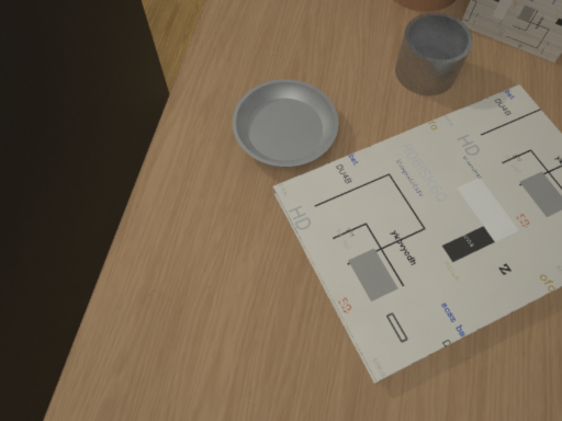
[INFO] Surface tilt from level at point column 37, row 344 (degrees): 90 degrees
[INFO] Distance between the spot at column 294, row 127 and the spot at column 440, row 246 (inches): 6 inches
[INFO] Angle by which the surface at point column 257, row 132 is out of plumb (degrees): 90 degrees
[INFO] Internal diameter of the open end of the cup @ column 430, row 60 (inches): 2 inches
